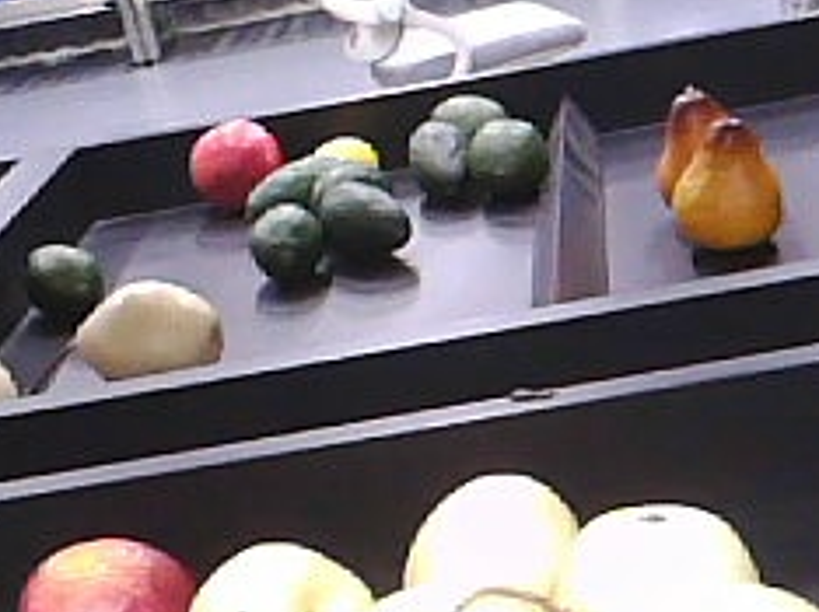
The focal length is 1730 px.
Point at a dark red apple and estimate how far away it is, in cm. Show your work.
Position in the image: (239, 152)
Edge pixels: (199, 192), (263, 128)
Size in pixels = √((263 - 199)² + (192 - 128)²) = 91 px
Real size ≈ 8.0 cm
Depth = focal length · real size / size in pixels = 1730 · 8.0 / 91 = 152.1 cm
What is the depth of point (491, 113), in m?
1.48
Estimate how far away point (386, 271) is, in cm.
129.0
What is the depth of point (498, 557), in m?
0.69
